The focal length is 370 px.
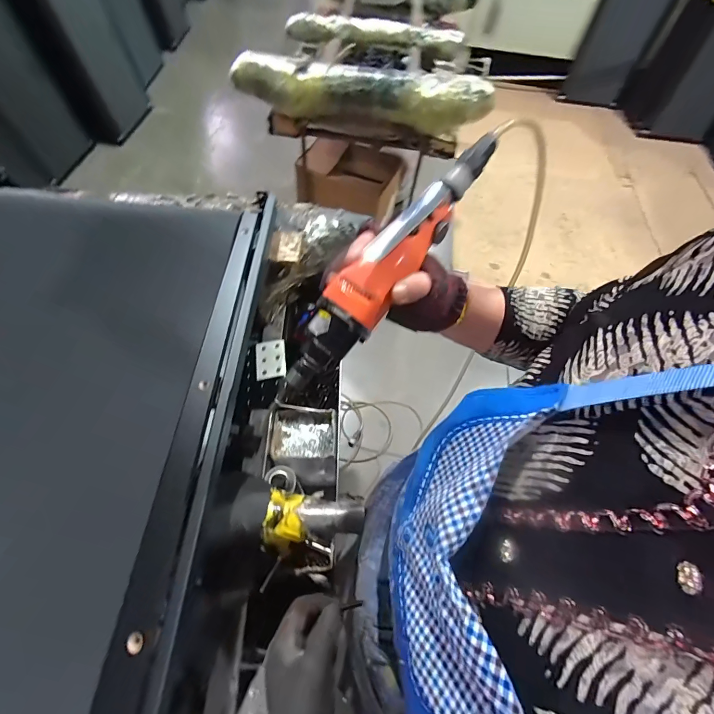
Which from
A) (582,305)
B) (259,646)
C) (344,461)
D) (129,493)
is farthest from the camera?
(344,461)

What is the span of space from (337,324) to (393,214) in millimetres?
1897

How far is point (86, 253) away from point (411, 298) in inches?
23.50

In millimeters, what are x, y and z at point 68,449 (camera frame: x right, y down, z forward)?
(-474, 152, 601)

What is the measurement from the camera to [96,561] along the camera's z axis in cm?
54.1

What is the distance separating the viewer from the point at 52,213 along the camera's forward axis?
22.84 inches

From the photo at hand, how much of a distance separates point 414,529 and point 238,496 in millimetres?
286

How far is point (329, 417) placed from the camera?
0.69 m

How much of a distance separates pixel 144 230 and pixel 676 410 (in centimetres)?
71.0

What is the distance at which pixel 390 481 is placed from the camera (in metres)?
0.47

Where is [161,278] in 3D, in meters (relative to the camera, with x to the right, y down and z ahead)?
(-0.345, -0.139, 0.646)

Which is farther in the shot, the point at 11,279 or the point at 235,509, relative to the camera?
the point at 11,279

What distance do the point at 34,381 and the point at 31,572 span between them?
28.4 cm

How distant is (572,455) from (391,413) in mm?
1306

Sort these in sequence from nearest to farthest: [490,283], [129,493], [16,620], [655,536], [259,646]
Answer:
[655,536] → [16,620] → [259,646] → [129,493] → [490,283]

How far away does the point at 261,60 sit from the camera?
3.943 feet

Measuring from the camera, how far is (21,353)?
23.42 inches

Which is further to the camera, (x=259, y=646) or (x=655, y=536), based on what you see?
(x=259, y=646)

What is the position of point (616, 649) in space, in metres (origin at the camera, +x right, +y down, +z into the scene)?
(0.115, 0.129, 0.162)

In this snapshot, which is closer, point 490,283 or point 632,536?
point 632,536

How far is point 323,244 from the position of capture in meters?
0.73

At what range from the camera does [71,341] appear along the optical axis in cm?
62.6

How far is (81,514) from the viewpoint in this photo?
1.865 ft
